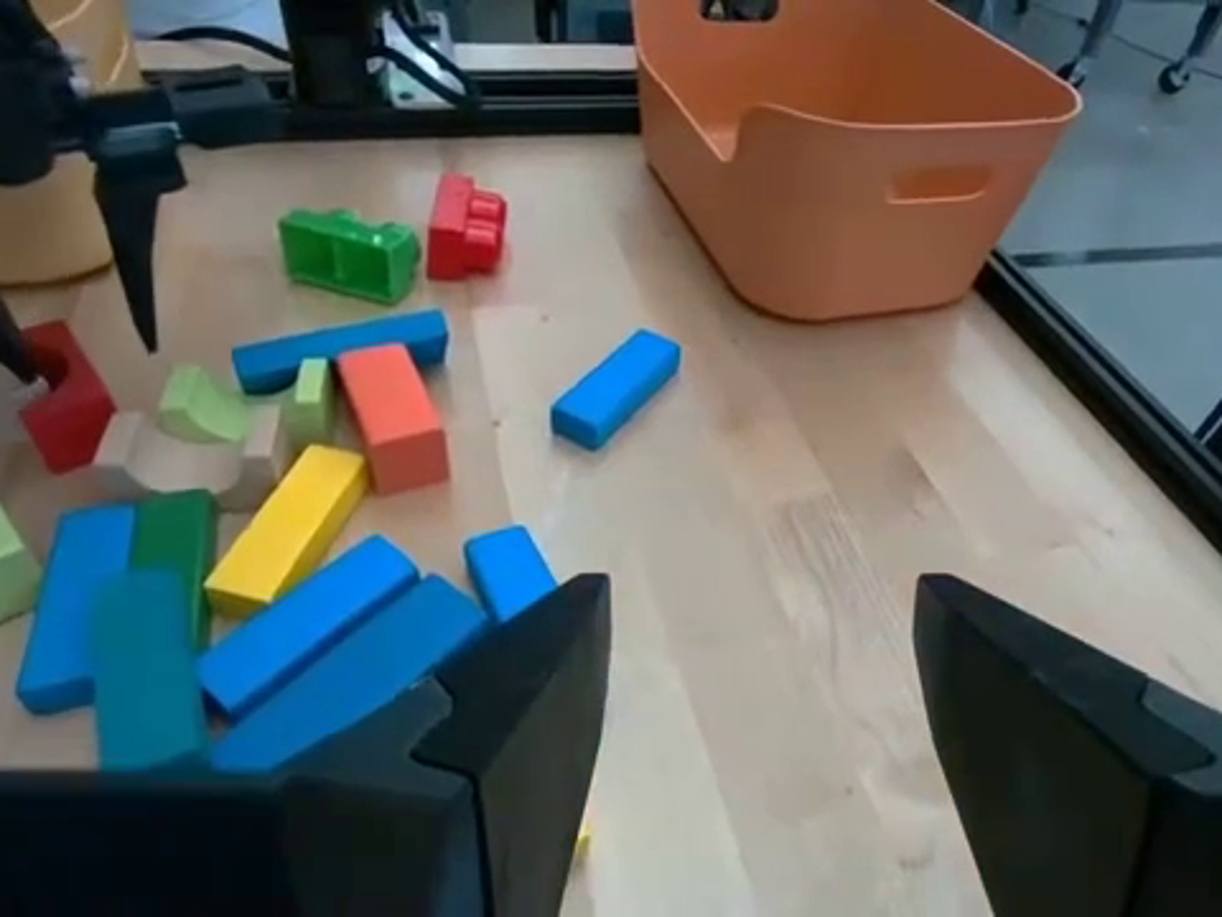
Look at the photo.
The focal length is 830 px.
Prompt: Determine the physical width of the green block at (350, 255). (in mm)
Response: 41

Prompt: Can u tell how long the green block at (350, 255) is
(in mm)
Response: 69

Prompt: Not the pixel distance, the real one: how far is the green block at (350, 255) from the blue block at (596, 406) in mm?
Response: 162

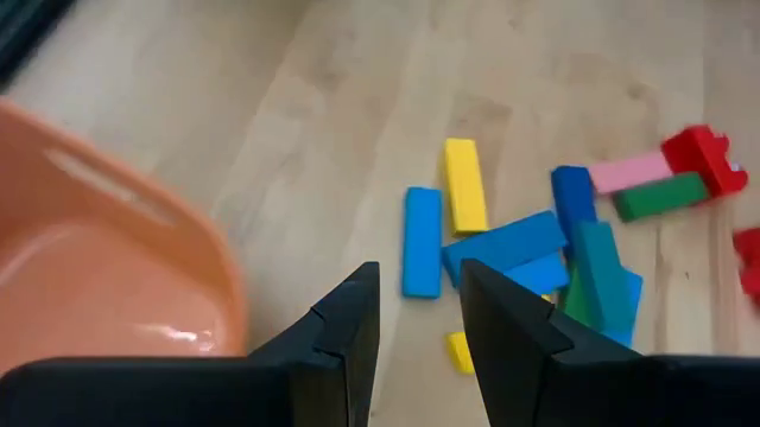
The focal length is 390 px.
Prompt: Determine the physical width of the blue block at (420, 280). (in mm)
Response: 25

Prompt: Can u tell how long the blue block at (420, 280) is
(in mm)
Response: 75

